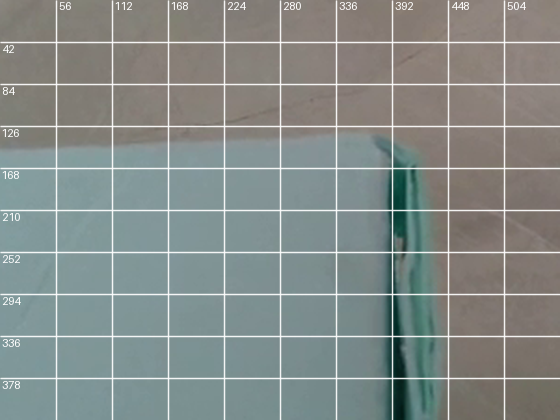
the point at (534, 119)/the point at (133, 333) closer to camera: the point at (133, 333)
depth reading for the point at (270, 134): 17.7 cm
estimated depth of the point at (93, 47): 20.4 cm
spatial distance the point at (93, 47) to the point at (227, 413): 16.1 cm
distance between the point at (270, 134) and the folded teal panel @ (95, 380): 11.8 cm
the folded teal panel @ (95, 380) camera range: 6.5 cm
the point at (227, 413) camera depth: 6.2 cm
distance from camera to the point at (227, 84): 18.6 cm
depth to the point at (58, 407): 6.4 cm
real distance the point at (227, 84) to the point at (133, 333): 12.7 cm
